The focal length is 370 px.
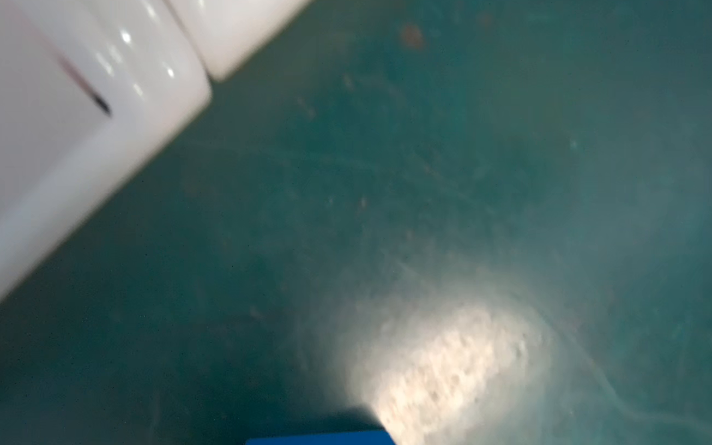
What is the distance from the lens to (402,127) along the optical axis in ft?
0.33

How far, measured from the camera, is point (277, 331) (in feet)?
0.30

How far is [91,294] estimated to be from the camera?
0.08 meters

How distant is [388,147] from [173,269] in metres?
0.06

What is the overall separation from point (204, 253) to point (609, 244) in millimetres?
111

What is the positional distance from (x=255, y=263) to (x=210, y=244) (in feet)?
0.04

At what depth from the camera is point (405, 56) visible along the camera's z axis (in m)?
0.10

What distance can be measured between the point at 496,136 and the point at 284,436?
0.305ft

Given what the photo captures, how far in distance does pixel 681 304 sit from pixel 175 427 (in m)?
0.15

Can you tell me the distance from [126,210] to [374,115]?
2.57 inches

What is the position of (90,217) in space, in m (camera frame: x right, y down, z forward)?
(-0.064, -0.001, 0.082)

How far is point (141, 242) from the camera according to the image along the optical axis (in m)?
0.08

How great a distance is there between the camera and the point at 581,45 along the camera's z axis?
4.36 inches

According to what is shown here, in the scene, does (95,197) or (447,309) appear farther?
(447,309)

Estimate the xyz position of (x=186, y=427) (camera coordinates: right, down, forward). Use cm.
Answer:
(-4.4, 5.0, 8.5)

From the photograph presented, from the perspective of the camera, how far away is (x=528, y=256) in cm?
10.7

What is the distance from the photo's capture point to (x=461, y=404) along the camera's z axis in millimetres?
101

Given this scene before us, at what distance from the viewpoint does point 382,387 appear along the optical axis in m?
0.10

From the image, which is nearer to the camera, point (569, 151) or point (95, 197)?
point (95, 197)

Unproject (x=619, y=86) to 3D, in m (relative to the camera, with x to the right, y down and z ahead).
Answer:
(0.069, -0.033, 0.113)

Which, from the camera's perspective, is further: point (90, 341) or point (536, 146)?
point (536, 146)
